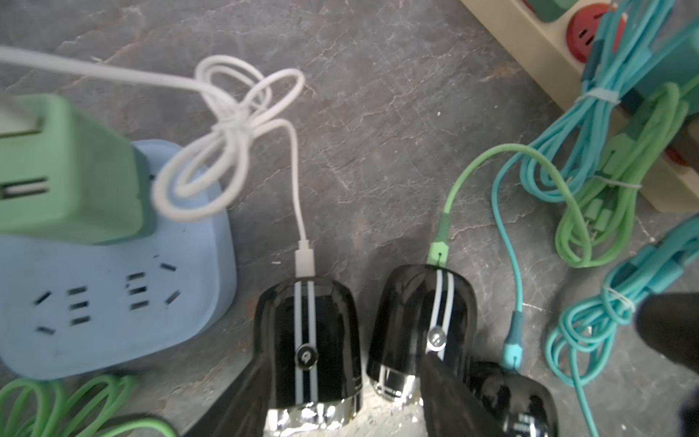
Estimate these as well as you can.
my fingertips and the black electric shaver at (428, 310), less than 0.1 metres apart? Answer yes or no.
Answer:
yes
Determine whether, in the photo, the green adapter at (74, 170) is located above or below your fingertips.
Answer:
above
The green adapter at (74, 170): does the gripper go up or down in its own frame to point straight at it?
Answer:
up
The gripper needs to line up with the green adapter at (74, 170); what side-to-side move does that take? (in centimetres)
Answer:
8.9 centimetres to the left
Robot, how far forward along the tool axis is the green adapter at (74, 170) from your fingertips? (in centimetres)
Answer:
about 1.6 centimetres
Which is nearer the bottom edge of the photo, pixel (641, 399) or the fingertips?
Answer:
pixel (641, 399)
